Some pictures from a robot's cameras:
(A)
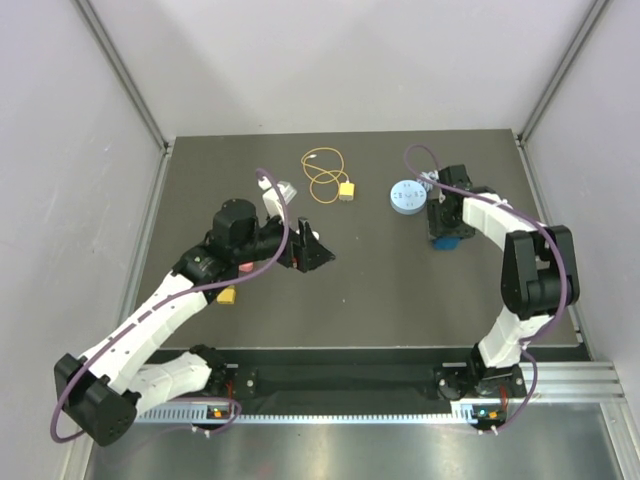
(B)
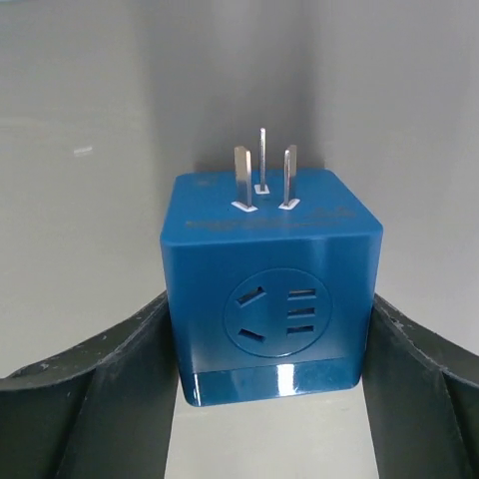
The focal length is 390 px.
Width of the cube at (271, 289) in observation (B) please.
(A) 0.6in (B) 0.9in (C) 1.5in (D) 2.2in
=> (D) 2.2in
